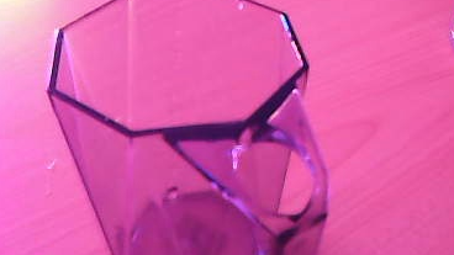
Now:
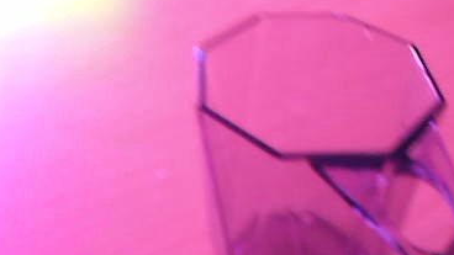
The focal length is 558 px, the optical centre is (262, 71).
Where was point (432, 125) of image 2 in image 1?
[293, 88]
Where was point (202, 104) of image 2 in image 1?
[53, 87]
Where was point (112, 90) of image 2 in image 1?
[2, 82]
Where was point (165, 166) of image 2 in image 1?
[58, 157]
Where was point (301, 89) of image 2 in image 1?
[181, 64]
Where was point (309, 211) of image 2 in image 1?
[175, 187]
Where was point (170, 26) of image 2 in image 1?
[68, 12]
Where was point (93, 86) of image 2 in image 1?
out of view
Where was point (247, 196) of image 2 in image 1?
[111, 177]
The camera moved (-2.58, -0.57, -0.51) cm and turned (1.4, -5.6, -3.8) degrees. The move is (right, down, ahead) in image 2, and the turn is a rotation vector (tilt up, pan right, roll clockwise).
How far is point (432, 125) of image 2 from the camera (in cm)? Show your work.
Same point in image 1: (293, 88)
Lens distortion: small
Corrected for the turn = (293, 88) rotated by (-1.4, 5.6, 3.8) degrees = (347, 106)
Disparity in x = 347 − 432 = -85 px
Pixels from centre = 347 − 262 = 85 px
Depth = (focal length × move right − pixels from centre × move ahead) / disparity = (558 × (-2.58) − 85 × (-0.51)) / (-85) = (-1439.64 − (-43.35)) / (-85) = -1396.29 / (-85) = 16.4 cm
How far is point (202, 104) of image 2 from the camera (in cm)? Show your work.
Same point in image 1: (53, 87)
Lens distortion: small
Corrected for the turn = (53, 87) rotated by (-1.4, 5.6, 3.8) degrees = (112, 88)
Disparity in x = 112 − 202 = -90 px
Pixels from centre = 112 − 262 = -150 px
Depth = (focal length × move right − pixels from centre × move ahead) / disparity = (558 × (-2.58) − (-150) × (-0.51)) / (-90) = (-1439.64 − 76.5) / (-90) = -1516.14 / (-90) = 16.8 cm
